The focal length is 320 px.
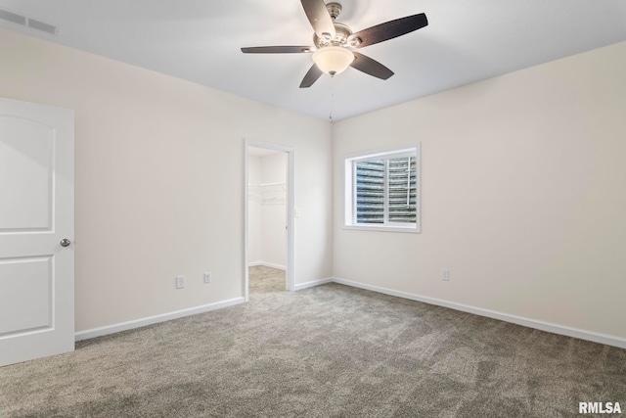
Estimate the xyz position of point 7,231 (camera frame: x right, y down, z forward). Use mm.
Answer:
(-2374, 175, 2467)

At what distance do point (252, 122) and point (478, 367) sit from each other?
358 cm

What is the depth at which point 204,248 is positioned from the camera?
3.72m

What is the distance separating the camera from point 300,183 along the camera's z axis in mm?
4797

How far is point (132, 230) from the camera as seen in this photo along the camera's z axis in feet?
10.5

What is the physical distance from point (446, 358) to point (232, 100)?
3.59m

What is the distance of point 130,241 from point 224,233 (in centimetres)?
103

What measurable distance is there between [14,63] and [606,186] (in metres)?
5.17

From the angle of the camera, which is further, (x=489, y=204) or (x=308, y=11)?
(x=489, y=204)

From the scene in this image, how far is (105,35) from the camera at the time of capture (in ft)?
8.70

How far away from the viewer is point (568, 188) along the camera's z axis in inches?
119

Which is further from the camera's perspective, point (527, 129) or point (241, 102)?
point (241, 102)

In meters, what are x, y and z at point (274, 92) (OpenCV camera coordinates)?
(-0.47, -1.43, 3.90)

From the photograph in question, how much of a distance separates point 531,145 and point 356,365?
2.76 m

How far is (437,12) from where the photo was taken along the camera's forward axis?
2309mm

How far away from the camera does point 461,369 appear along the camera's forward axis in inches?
93.0

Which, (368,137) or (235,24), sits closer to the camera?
(235,24)

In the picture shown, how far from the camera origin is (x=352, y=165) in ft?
16.8

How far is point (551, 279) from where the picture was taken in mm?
3113

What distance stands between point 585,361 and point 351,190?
134 inches

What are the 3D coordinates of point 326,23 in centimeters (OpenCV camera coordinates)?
(8, -118, 203)

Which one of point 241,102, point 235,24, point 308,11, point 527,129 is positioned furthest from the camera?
point 241,102

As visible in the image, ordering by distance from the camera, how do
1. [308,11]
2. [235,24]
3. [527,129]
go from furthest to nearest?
[527,129] > [235,24] > [308,11]
